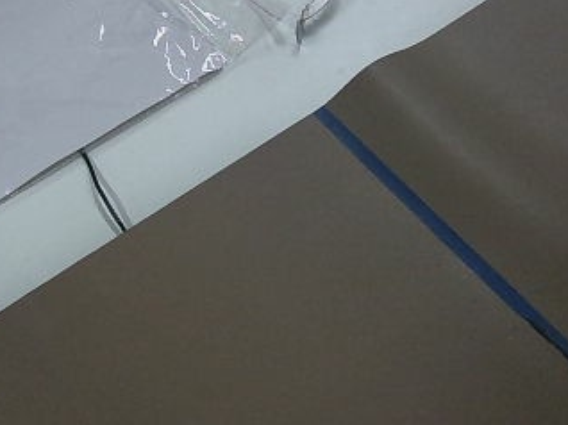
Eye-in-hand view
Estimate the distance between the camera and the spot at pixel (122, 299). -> about 51.5 centimetres
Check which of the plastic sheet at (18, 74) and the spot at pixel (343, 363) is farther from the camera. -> the plastic sheet at (18, 74)
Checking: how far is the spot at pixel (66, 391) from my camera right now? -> about 48.6 centimetres
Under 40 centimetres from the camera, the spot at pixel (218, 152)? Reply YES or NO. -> NO
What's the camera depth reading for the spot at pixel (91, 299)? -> about 51.7 centimetres
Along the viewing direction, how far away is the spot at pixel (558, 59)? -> about 58.4 centimetres
